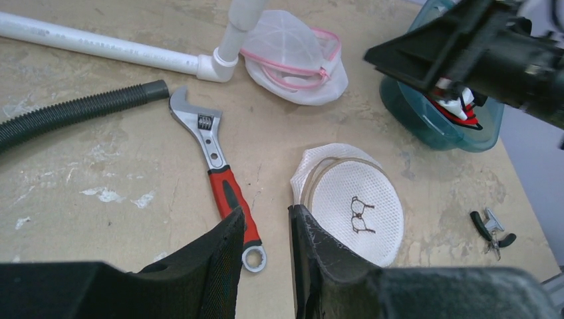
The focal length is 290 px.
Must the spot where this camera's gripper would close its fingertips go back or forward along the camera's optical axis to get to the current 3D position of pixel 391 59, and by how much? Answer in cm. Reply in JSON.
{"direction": "forward", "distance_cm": 14.6}

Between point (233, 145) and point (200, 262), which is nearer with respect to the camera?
point (200, 262)

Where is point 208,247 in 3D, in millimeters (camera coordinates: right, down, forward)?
(-25, 27, 91)

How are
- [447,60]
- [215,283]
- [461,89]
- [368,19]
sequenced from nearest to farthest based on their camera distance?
[215,283] → [447,60] → [461,89] → [368,19]

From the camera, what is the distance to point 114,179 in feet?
1.04

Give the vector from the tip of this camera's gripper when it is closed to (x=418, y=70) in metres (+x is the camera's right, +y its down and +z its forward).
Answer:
(0.138, -0.116, 0.131)

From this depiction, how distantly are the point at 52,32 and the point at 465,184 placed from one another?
2.291 ft

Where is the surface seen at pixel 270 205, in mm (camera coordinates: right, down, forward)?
(-21, 58, 381)

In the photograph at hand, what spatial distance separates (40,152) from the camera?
0.970 feet

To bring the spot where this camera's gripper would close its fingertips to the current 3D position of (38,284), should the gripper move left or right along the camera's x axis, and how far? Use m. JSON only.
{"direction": "left", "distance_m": 0.021}

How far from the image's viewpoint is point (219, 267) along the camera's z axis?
0.08 m

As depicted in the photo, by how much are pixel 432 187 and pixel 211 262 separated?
0.53 m

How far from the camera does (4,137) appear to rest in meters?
0.27

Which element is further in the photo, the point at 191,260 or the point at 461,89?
the point at 461,89

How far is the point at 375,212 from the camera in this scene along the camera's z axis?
0.41 metres

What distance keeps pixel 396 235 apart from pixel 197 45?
40.1cm

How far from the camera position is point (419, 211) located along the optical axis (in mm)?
490

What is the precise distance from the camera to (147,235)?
310mm

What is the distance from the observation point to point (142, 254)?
302 millimetres

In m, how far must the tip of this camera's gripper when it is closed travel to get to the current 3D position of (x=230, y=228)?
0.04

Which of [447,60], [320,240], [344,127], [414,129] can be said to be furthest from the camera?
[414,129]

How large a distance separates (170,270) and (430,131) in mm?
532

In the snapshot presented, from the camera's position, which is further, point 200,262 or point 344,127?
point 344,127

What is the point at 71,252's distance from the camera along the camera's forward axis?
0.28 meters

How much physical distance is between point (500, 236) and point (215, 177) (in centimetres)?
56.2

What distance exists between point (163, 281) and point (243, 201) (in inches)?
12.19

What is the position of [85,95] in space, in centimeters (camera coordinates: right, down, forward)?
(-23.7, -7.9, 33.4)
